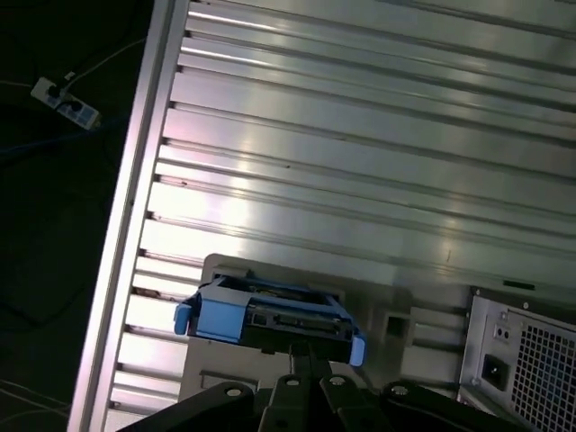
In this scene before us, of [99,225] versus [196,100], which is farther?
[99,225]

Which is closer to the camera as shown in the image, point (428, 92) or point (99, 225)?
point (428, 92)

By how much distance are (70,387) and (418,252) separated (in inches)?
50.53

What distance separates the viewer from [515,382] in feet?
1.00

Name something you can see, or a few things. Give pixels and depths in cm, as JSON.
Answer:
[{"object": "white power strip", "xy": [63, 100], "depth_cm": 117.0}, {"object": "disk", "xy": [271, 315], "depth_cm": 21.7}]

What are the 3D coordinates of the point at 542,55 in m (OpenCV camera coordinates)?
(0.282, -0.181, 0.389)

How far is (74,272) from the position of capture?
1.18 meters

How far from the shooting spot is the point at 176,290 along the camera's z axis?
1.219 ft

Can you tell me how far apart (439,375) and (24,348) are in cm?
132.5

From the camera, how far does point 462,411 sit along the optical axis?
100 mm

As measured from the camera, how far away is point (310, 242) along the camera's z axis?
37.6 cm

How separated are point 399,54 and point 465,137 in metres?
0.12

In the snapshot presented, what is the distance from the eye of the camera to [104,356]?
367mm

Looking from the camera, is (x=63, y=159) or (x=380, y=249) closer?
(x=380, y=249)

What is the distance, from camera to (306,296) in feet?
1.05

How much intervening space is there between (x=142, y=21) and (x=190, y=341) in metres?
1.24

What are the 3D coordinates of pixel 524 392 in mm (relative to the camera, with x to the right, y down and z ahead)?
(197, 143, 292)

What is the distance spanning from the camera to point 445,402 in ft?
0.34
